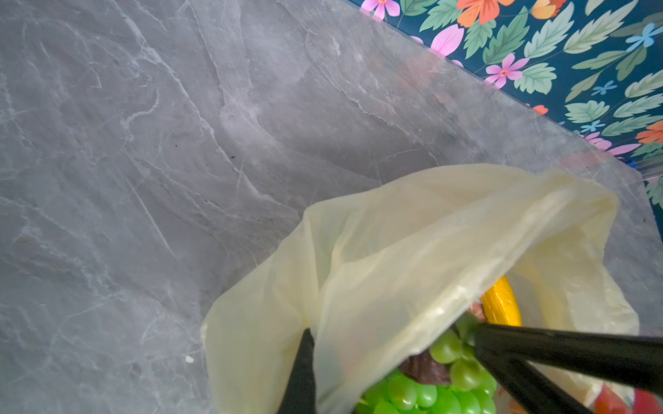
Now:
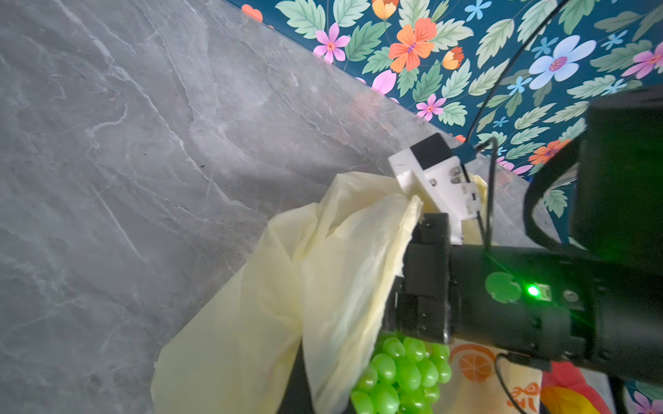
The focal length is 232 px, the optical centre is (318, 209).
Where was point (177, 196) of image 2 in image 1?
[208, 190]
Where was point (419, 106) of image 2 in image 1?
[489, 69]
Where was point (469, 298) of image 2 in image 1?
moved
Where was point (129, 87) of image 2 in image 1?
[160, 70]
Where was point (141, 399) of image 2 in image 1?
[175, 388]
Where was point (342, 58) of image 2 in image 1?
[396, 13]
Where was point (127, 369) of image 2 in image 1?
[163, 360]
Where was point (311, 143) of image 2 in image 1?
[350, 126]
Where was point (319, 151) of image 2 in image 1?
[359, 136]
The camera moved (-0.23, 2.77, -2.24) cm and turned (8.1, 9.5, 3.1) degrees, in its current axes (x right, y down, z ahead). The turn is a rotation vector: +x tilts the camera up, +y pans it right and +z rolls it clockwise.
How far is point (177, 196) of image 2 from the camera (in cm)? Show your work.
Same point in image 1: (208, 190)
Lens distortion: small
Corrected for the turn = (208, 190) rotated by (-8.1, -9.5, -3.1) degrees = (156, 230)
Disparity in y = 230 − 196 = 34 px
Pixels from centre = 230 − 209 = 21 px
Depth = (focal length × move down − pixels from centre × move ahead) / disparity = (232 × 2.77 − 21 × (-2.24)) / 34 = (642.64 − (-47.04)) / 34 = 689.68 / 34 = 20.3 cm
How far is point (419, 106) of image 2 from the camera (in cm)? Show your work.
Same point in image 1: (489, 69)
Lens distortion: small, but non-square pixels can throw off triangulation
Estimated depth ≈ 49.2 cm
